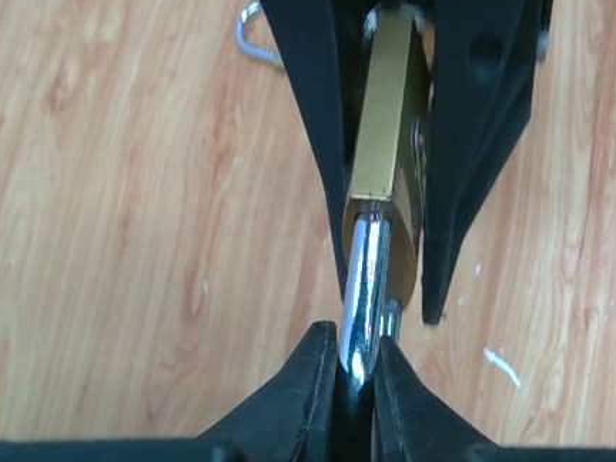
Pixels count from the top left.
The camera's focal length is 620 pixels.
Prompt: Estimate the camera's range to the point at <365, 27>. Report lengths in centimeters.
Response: 15.9

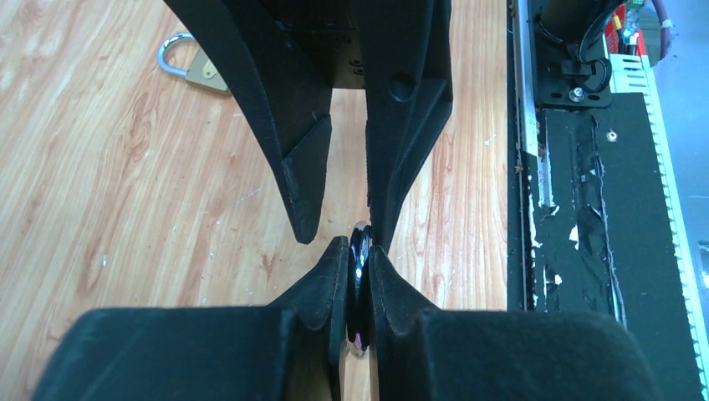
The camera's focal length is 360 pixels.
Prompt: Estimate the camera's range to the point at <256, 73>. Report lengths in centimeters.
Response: 11.7

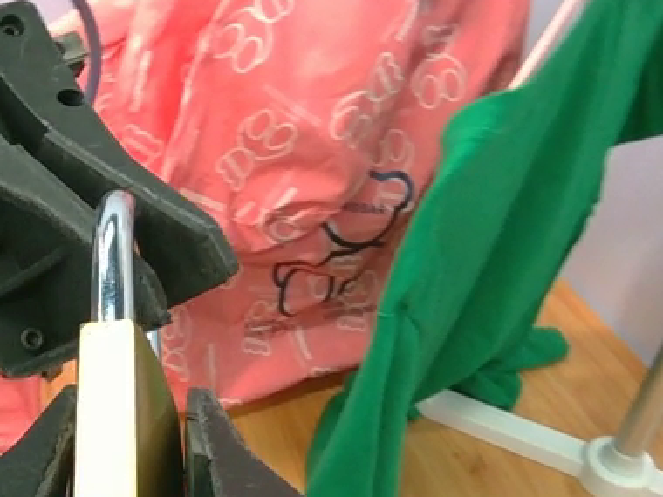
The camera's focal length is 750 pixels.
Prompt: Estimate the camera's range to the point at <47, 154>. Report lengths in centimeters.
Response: 19.2

